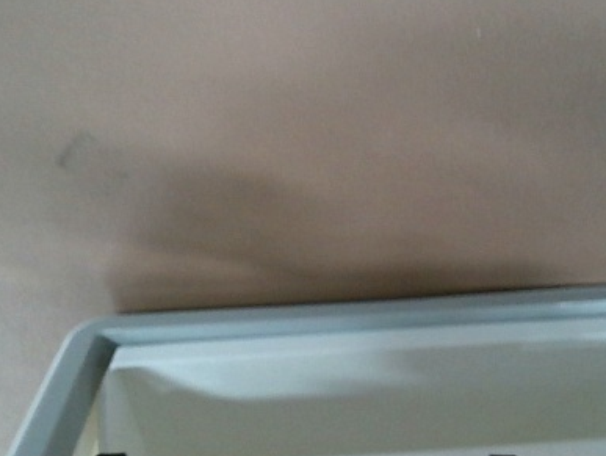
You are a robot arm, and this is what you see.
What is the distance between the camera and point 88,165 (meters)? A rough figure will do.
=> 0.24 meters.
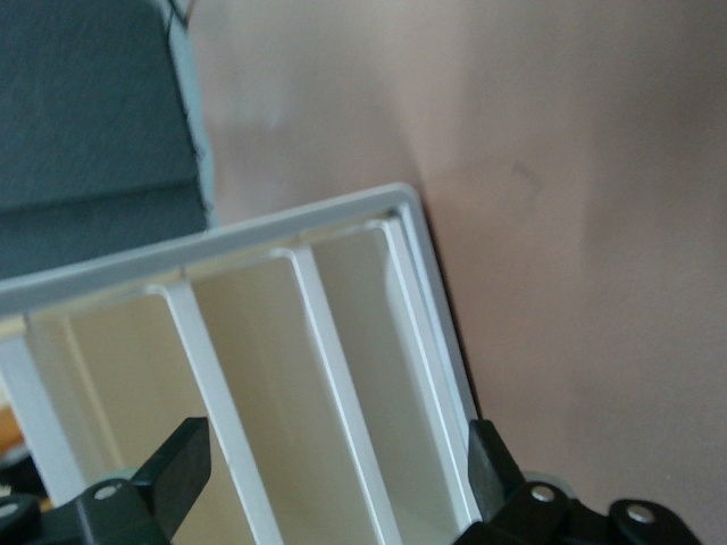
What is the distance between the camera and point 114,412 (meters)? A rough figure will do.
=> 0.20 meters.
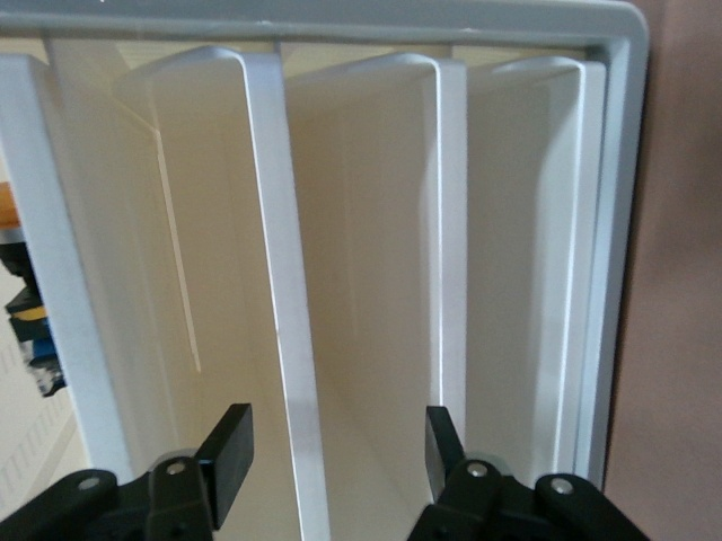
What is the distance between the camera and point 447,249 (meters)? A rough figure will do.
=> 0.17 meters.
